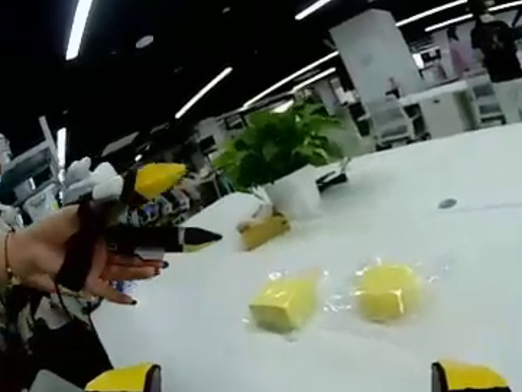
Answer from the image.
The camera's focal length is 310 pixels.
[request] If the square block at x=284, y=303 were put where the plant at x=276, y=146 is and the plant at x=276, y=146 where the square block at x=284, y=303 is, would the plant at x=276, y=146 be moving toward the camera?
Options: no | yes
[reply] yes
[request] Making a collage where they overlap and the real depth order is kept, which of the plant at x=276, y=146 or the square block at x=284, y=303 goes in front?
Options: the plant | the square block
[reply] the square block
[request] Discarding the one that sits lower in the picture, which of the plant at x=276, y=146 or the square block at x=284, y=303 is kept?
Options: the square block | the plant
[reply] the plant
